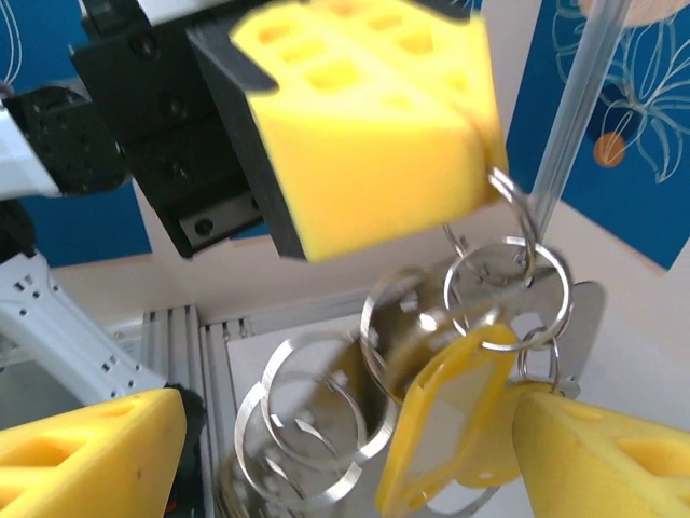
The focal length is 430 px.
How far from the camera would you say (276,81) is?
0.073m

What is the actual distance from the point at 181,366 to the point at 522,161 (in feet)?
2.383

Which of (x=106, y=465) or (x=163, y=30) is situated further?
(x=163, y=30)

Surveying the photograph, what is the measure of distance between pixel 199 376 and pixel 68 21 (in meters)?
0.491

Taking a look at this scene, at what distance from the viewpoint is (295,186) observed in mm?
75

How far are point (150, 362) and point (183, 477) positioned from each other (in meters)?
0.242

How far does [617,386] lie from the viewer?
65.3cm

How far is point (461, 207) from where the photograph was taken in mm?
67

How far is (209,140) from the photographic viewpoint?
0.121 m

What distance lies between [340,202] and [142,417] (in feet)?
0.174

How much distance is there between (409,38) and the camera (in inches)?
3.26

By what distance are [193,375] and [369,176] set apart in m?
0.656

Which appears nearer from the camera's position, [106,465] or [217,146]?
[106,465]

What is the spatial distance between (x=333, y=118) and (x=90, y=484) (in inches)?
2.60

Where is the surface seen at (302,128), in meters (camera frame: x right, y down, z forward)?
(-0.007, -0.021, 0.068)

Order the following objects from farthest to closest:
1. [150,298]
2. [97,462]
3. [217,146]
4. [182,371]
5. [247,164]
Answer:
[150,298]
[182,371]
[217,146]
[247,164]
[97,462]

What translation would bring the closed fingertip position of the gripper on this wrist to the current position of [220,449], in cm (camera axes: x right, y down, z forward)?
(-16.5, 22.0, 46.8)

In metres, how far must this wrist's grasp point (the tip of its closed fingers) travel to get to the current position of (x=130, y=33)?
0.101

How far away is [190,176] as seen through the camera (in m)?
0.122

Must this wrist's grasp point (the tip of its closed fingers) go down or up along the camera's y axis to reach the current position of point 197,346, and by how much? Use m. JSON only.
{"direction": "down", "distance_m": 0.111}

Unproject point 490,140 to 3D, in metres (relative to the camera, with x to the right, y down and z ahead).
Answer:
(0.022, -0.017, 0.063)

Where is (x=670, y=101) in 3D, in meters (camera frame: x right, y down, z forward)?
(0.497, -0.238, 0.638)

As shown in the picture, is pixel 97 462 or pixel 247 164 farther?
pixel 247 164

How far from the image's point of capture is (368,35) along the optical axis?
0.273 ft

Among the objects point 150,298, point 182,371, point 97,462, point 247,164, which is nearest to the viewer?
point 97,462

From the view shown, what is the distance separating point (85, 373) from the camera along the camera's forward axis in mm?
390

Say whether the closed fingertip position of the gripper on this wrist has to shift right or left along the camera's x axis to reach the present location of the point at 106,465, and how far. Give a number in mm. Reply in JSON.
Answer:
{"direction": "left", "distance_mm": 39}
